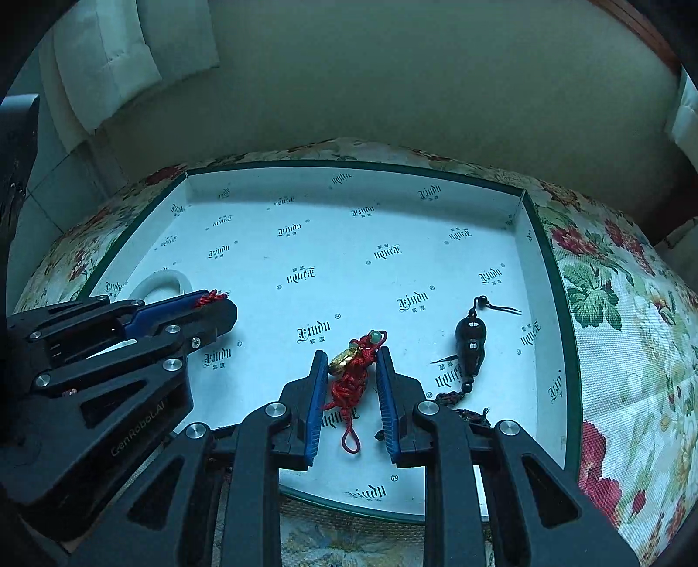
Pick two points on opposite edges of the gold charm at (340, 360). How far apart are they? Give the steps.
Real size: about 1.9 cm
Endpoints: (331, 375), (353, 342)
Size in the image = sqrt((353 - 331)^2 + (375 - 342)^2) = 40 px
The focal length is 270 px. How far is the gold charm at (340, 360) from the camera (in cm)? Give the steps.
Depth = focal length * real size / size in the image = 270 * 1.9 / 40 = 12.8 cm
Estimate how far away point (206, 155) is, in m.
0.41
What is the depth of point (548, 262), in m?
0.13
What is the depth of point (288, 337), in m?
0.14
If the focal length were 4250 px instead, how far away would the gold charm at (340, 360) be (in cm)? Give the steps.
Depth = focal length * real size / size in the image = 4250 * 1.9 / 40 = 201.9 cm
